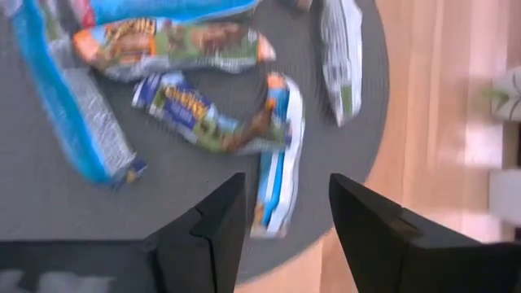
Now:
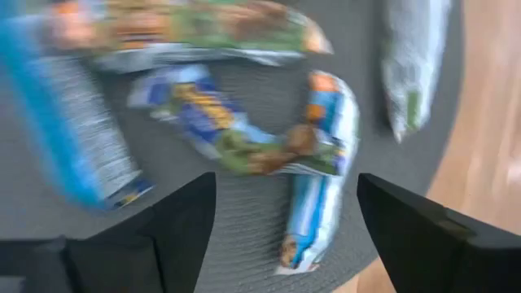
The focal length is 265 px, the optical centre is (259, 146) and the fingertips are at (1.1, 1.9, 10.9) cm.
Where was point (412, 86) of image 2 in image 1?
[343, 81]
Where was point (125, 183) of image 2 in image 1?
[125, 162]
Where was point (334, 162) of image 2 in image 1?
[286, 137]
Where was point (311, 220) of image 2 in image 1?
[273, 186]
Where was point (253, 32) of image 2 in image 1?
[217, 47]
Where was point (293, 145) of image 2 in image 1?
[255, 127]
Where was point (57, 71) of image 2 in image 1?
[73, 79]
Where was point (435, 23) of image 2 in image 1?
[352, 32]
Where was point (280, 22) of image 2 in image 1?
[237, 38]
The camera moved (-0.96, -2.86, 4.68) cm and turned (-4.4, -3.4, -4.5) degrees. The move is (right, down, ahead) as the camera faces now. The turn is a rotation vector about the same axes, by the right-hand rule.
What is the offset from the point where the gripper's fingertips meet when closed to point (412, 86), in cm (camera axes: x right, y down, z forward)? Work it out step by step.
In image 1: (343, 81)
Lens distortion: small
Corrected for the turn = (343, 81) rotated by (4.4, 3.4, 4.5) degrees = (369, 65)
Parallax in x = 369 - 412 = -43 px
Pixels from centre = 369 - 259 = 110 px
Depth = (focal length · move right - pixels from centre · move ahead) / parallax = (265 · (-0.96) - 110 · 4.68) / (-43) = (-254.4 - 514.8) / (-43) = -769.2 / (-43) = 17.9 cm
Right of the camera ≈ 10.5 cm
Down from the camera ≈ -4.1 cm
From the fingertips = (right, down, depth) - fingertips = (10.5, -4.1, 17.9) - (1.1, 1.9, 10.9) = (9.4, -6.0, 7.0) cm
Would closing now pinch that exact spot? no
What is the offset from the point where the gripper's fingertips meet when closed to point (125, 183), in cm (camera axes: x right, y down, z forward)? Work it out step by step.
In image 1: (125, 162)
Lens distortion: small
Corrected for the turn = (125, 162) rotated by (4.4, 3.4, 4.5) degrees = (144, 132)
Parallax in y = 132 - 183 = -51 px
Pixels from centre = 132 - 146 = -14 px
Depth = (focal length · move down - pixels from centre · move ahead) / parallax = (265 · (-2.86) - (-14) · 4.68) / (-51) = (-757.9 - (-65.52)) / (-51) = -692.38 / (-51) = 13.6 cm
Right of the camera = (x - centre x) · depth / focal length = (125 - 259) · 13.6 / 265 = -6.9 cm
Down from the camera = (y - centre y) · depth / focal length = (183 - 146) · 13.6 / 265 = 1.9 cm
From the fingertips = (right, down, depth) - fingertips = (-6.9, 1.9, 13.6) - (1.1, 1.9, 10.9) = (-8.0, 0.0, 2.7) cm
Would closing now pinch that exact spot? no
